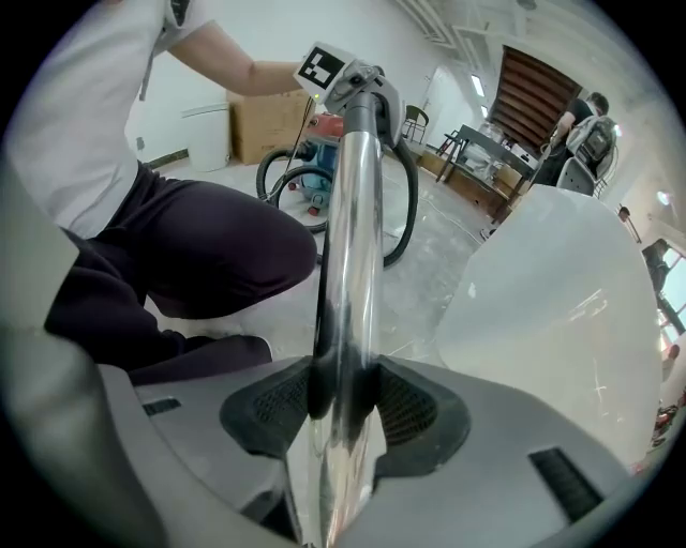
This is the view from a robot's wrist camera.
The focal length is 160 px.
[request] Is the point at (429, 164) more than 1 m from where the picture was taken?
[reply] Yes
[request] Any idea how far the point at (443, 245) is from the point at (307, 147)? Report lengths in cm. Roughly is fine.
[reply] 87 cm
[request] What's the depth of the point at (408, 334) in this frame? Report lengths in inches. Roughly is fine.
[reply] 19 in
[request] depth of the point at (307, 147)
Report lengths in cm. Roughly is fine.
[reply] 57 cm
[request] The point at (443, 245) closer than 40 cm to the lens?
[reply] No
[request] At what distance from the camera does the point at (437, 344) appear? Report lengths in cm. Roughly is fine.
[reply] 48 cm
